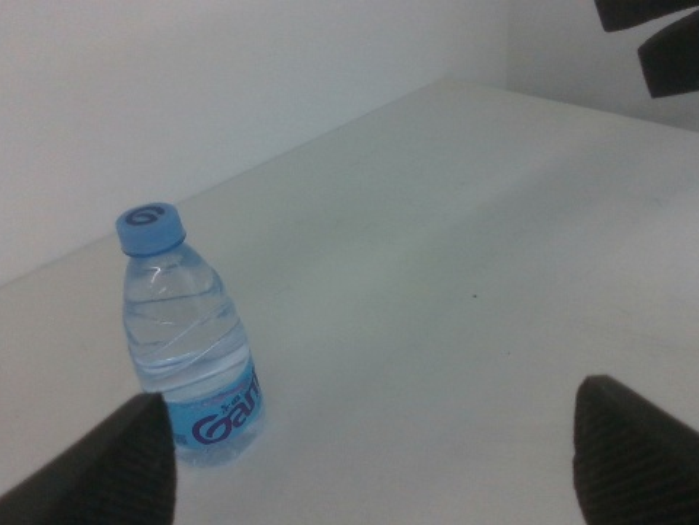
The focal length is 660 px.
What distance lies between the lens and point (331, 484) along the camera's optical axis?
385mm

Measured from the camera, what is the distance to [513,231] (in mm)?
580

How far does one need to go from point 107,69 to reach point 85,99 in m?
0.034

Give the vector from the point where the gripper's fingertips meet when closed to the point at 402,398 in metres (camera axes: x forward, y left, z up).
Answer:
(0.315, -0.028, -0.061)

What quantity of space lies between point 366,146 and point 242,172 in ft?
0.480

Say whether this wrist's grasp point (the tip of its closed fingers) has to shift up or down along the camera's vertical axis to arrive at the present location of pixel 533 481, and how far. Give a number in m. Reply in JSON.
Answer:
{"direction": "down", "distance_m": 0.094}

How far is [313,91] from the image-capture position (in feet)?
2.520

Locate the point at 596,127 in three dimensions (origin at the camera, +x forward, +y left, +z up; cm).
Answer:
(73.0, -27.5, 15.0)

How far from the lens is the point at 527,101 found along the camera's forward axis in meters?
0.821

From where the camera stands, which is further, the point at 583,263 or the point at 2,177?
the point at 2,177

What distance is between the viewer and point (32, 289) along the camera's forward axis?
611 mm

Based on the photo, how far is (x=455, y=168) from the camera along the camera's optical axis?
69.5cm

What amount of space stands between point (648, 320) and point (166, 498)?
427mm

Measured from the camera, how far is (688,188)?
0.597 m

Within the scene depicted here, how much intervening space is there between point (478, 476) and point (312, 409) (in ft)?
0.391

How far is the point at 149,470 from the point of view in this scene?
10.4 centimetres

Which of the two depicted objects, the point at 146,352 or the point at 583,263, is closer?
the point at 146,352

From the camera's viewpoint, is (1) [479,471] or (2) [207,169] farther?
(2) [207,169]

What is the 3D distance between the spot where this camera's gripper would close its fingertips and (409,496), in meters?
0.274

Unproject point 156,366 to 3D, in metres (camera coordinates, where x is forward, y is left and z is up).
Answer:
(0.353, 0.102, -0.055)

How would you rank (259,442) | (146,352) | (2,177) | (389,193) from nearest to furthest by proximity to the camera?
1. (146,352)
2. (259,442)
3. (2,177)
4. (389,193)

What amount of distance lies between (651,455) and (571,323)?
40.0cm

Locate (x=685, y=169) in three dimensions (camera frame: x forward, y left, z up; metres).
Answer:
(0.625, -0.321, 0.089)

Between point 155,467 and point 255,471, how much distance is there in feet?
1.021

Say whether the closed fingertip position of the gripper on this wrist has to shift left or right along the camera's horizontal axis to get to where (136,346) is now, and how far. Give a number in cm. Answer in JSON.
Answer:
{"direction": "left", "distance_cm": 11.9}

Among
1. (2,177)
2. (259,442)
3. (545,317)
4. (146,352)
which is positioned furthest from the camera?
(2,177)

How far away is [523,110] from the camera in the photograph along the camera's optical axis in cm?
80.1
